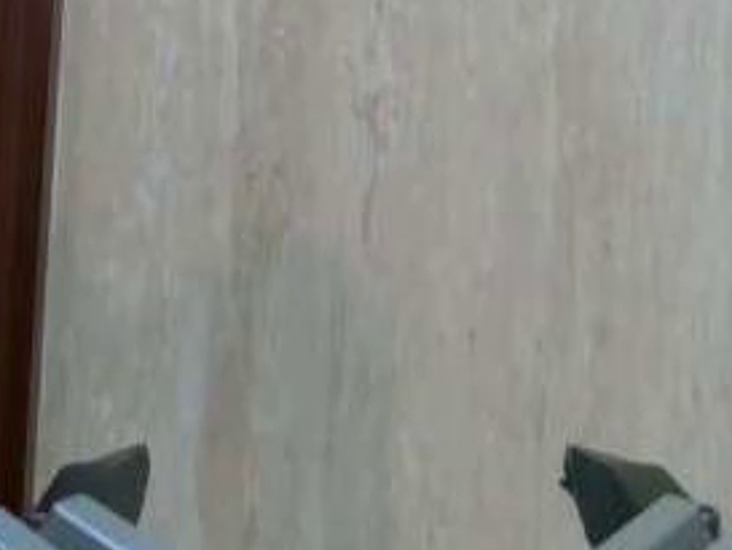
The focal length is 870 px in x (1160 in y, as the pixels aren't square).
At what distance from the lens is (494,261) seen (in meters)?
0.440

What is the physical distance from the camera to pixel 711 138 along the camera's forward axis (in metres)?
0.452

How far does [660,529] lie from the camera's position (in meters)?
0.157

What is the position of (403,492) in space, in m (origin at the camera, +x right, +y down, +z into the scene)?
(0.018, 0.079, 0.438)

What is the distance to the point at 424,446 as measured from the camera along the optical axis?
1.439 ft

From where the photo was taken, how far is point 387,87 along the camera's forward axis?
431 mm

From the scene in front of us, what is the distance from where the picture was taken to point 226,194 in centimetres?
42.3

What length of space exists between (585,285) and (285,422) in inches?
6.23

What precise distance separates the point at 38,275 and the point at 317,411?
14.1 centimetres

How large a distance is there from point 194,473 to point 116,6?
6.86 inches

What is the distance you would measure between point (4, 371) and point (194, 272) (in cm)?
9.3

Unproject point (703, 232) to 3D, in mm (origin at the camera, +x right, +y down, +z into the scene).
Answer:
(170, -17, 453)

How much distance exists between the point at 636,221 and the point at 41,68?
295 mm

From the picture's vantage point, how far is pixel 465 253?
438 millimetres

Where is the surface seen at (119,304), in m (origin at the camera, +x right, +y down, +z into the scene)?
(-0.120, 0.010, 0.418)

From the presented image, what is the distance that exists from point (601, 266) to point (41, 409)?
0.280m

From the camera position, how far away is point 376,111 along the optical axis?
431mm

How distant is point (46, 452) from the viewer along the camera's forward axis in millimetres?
416
